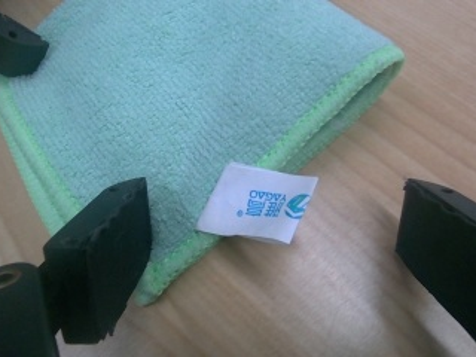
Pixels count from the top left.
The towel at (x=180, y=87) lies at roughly 10.4 centimetres from the camera.
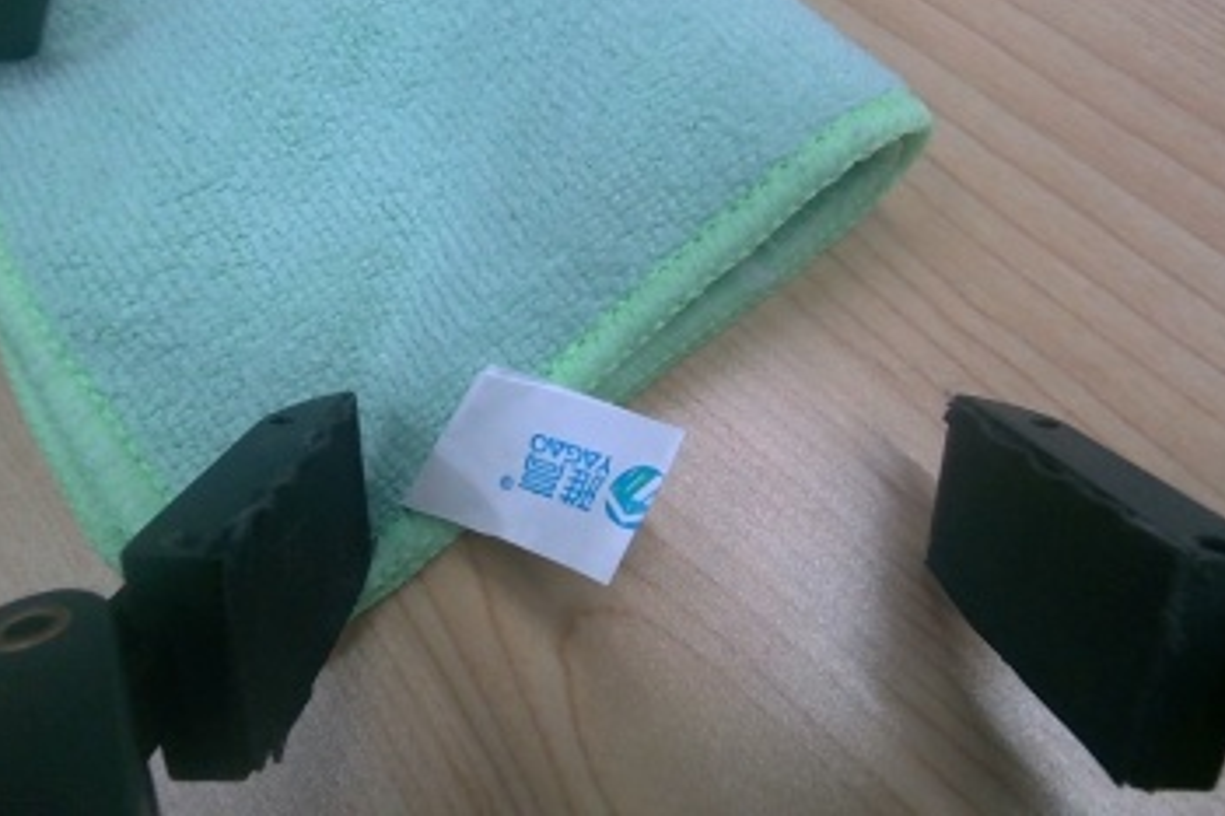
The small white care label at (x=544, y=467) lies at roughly 8.7 centimetres from the camera.
